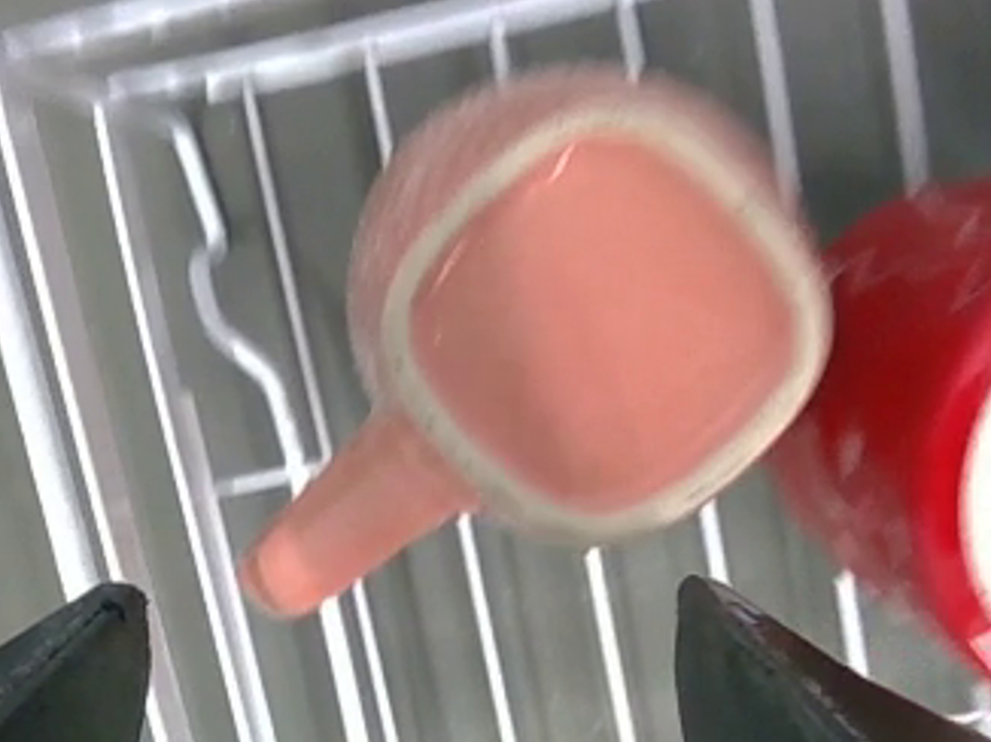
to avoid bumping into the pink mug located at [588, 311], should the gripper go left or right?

Left

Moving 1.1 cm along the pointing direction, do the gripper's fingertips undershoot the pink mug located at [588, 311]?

Yes

